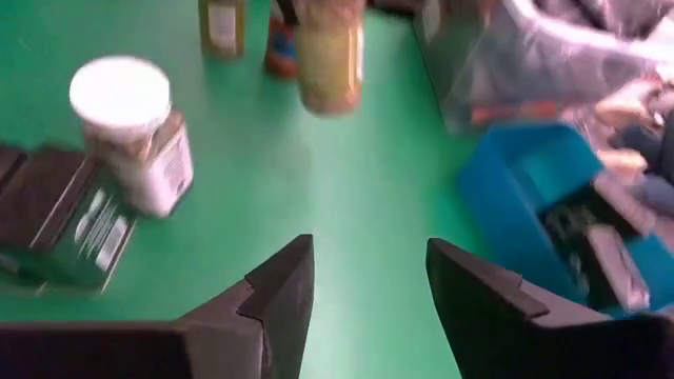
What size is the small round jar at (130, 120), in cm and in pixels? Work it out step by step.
Actual span ≈ 11.0 cm
Edges: (104, 57), (169, 213)
Span in pixels = √((169 − 104)² + (213 − 57)²) = 169 px
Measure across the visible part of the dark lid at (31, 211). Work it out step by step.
Actual span ≈ 5.2 cm
Edges: (11, 245), (68, 151)
Span in pixels = √((68 − 11)² + (245 − 151)²) = 110 px
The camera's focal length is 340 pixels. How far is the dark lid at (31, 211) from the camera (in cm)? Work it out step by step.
Distance from the camera = focal length × actual span / span in pixels = 340 × 5.2 / 110 = 16.1 cm
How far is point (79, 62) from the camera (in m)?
0.304
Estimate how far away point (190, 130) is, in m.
0.301
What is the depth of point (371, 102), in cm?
38.2
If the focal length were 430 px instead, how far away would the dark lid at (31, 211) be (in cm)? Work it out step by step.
Distance from the camera = focal length × actual span / span in pixels = 430 × 5.2 / 110 = 20.3 cm
